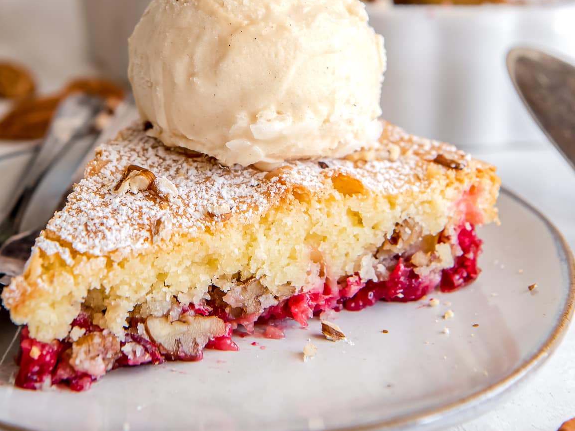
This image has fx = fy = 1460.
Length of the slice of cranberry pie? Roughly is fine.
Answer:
11 cm
